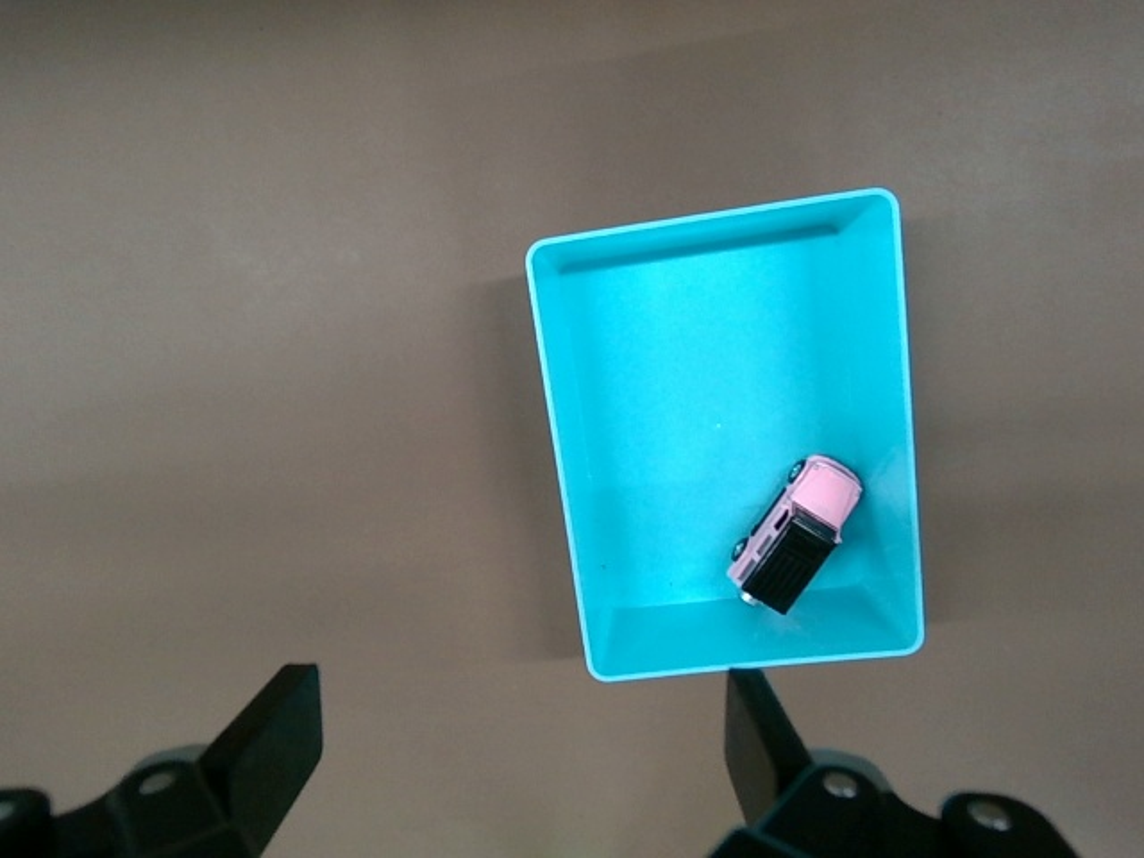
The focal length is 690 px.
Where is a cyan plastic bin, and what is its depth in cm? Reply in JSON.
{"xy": [721, 347], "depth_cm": 56.8}
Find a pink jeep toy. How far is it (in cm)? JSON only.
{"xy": [792, 540], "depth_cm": 50.8}
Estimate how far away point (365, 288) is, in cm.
58.3
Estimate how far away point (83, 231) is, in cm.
59.6
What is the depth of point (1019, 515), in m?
0.571
